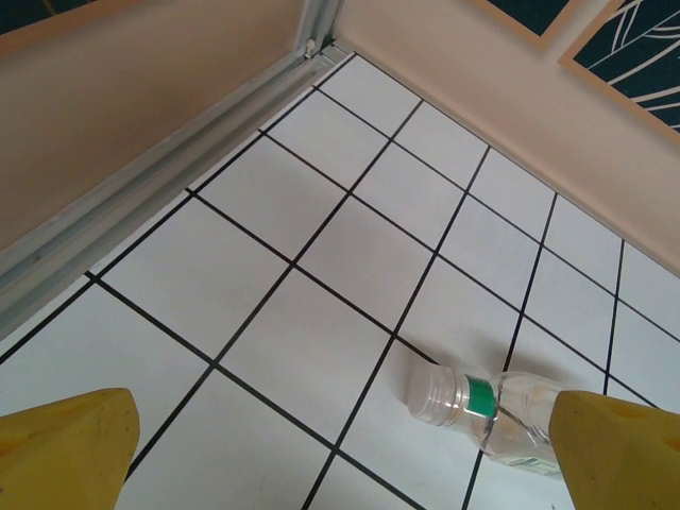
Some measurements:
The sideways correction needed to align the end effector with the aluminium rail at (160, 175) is 15 cm to the left.
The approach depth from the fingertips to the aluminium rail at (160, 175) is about 26 cm.
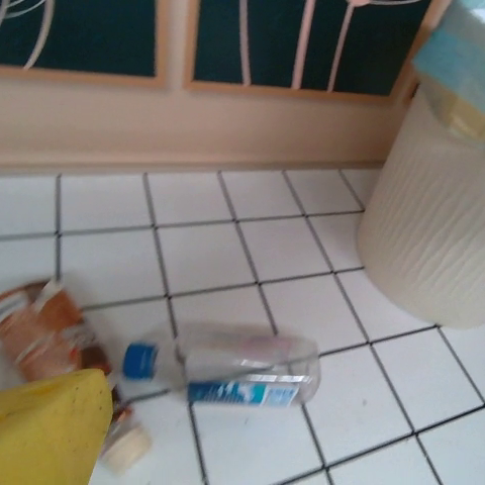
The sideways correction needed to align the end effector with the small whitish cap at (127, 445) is 13 cm to the left.
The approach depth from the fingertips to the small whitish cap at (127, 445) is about 12 cm.
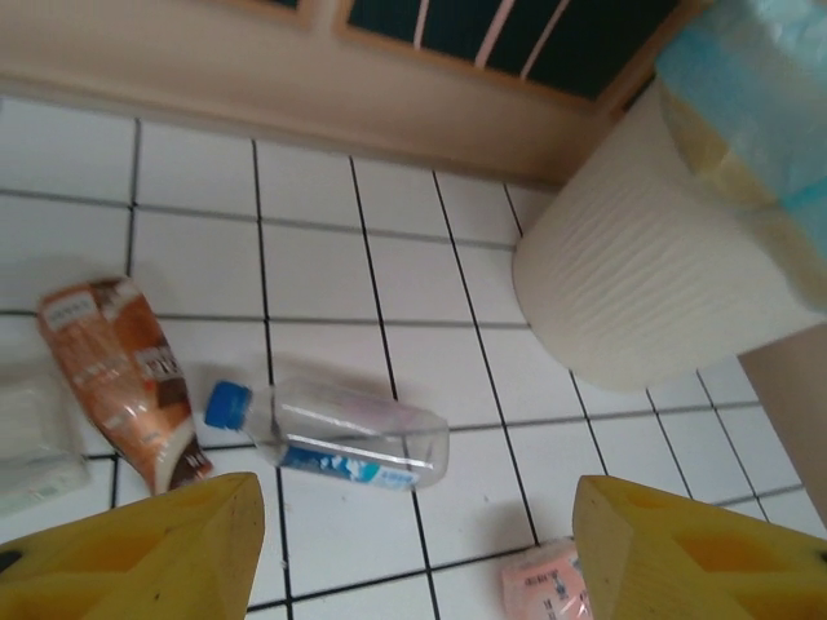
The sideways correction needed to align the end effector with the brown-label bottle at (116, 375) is 17 cm to the left.
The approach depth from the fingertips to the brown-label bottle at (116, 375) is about 17 cm.
